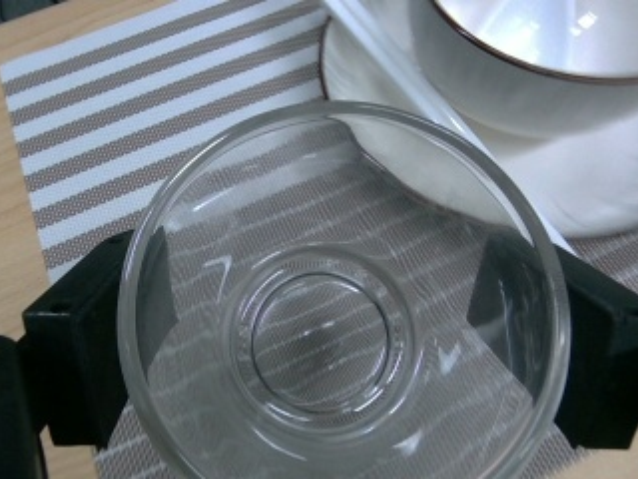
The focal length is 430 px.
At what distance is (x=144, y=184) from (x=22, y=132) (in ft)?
0.257

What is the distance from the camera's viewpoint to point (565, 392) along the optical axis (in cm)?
7.9

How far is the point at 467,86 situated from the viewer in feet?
0.553

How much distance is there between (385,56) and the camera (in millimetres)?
192

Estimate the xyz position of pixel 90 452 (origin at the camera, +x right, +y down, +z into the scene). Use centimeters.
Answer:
(-9.1, 8.5, 16.5)

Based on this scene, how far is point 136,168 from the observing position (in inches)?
8.29

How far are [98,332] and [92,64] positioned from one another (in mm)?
221

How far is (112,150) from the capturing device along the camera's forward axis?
21.4 cm

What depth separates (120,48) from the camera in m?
0.237

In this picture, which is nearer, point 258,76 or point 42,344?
point 42,344

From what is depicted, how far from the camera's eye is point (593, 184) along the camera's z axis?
0.204 m

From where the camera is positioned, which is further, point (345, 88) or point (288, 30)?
point (288, 30)

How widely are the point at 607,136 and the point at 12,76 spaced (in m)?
0.311

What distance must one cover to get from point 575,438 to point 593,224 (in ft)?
0.493

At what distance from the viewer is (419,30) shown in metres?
0.171

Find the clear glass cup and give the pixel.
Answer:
(343, 300)

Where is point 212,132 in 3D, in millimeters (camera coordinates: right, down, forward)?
(-55, -55, 218)

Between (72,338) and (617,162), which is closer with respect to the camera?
(72,338)
